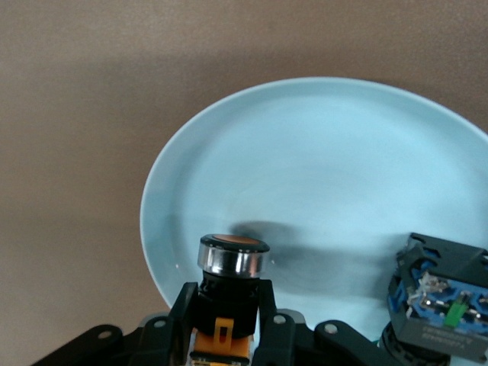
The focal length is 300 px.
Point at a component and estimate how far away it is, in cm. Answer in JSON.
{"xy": [438, 290], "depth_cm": 11.2}
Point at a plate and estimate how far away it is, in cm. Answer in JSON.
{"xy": [324, 168], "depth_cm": 13.3}
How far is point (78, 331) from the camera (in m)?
0.270
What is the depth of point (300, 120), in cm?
12.6
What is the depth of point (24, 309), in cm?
28.5
